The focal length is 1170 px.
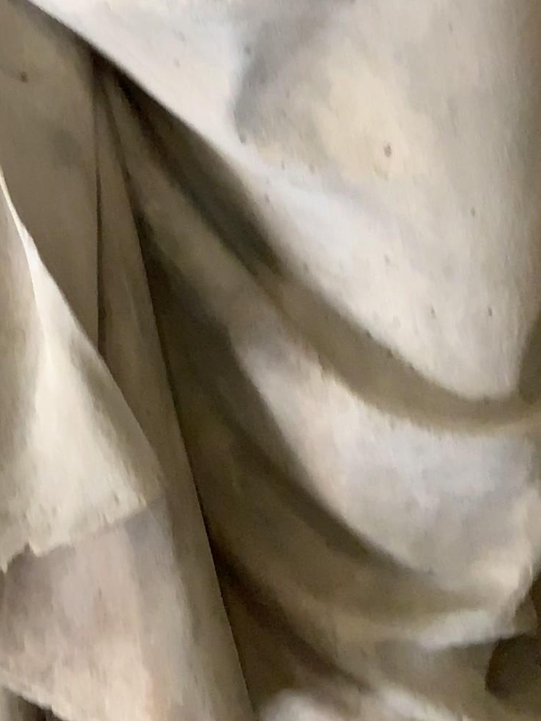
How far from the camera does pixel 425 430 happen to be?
114 cm

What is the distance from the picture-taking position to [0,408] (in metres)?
1.08

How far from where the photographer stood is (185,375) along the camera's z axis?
4.13 ft

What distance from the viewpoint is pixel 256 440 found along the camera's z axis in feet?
4.05

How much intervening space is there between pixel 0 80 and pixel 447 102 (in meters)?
0.43

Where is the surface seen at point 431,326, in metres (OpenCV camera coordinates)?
(0.15, -0.03, 1.13)

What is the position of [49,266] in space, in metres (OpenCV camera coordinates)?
(-0.20, -0.09, 1.07)

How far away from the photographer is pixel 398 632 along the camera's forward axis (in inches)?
49.1

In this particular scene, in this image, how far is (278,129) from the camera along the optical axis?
1072 millimetres

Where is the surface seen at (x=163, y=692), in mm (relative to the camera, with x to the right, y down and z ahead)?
(-100, 309, 1099)

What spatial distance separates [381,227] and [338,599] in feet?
1.36

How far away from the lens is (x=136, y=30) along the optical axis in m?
1.06

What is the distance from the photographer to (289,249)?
1.17 metres

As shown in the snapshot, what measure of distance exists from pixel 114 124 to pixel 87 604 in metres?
0.48

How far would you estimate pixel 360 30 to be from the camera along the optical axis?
3.33 feet
